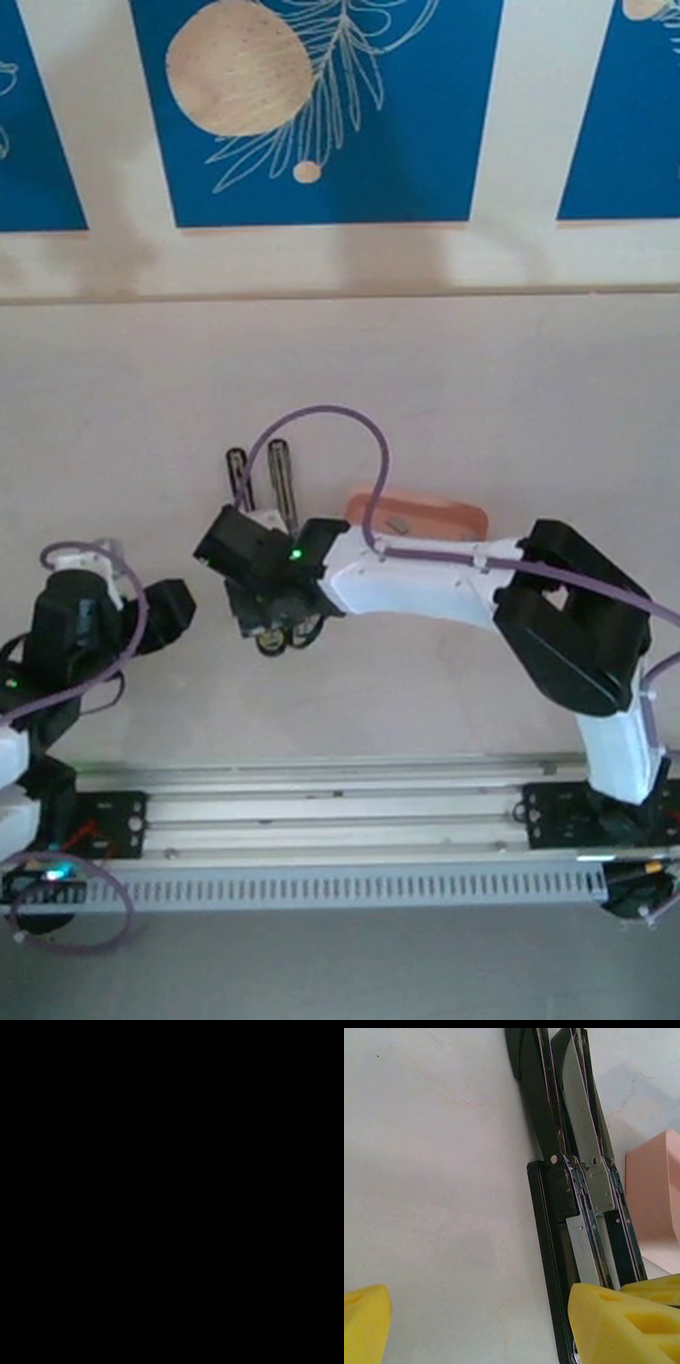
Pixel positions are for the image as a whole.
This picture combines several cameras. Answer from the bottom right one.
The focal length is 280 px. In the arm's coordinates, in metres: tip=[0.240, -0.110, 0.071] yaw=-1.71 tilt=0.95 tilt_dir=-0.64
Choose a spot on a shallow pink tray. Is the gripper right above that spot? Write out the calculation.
Shallow pink tray: pixel (657, 1189)
Going straight down, the gripper lands at: (415, 1297)
Gap right in the picture: about 0.201 m
Gap up in the picture: about 0.087 m
Picture right, in the arm's axes = (cos(yaw), sin(yaw)) = (cos(-1.71), sin(-1.71)) = (-0.139, -0.990)
Picture up, in the arm's axes = (-sin(yaw), cos(yaw)) = (0.990, -0.139)
Move = gap right * picture right + gap up * picture up = 0.201 * (-0.139, -0.990) + 0.087 * (0.990, -0.139) = (0.058, -0.211) m
New position = tip + move = (0.240, -0.110) + (0.058, -0.211) = (0.298, -0.321) m
Length of the move = sqrt(0.058^2 + (-0.211)^2) = 0.219 m
Lined up (within 0.02 m)? 0.219 >= 0.02, so no
